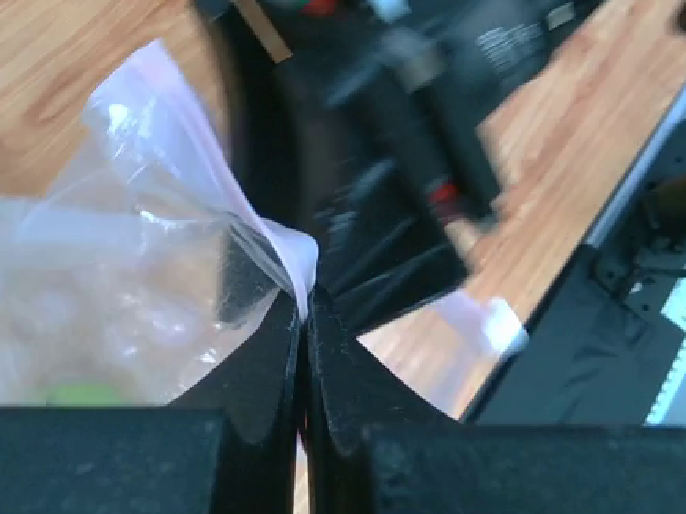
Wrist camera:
When point <310, 115> and point <25, 186> are compared by camera distance, the farther is point <25, 186>.
distance from point <25, 186> to point <626, 36> is roughly 21.2 in
Of the two, point <626, 36> and point <378, 326>, the farther is point <626, 36>.
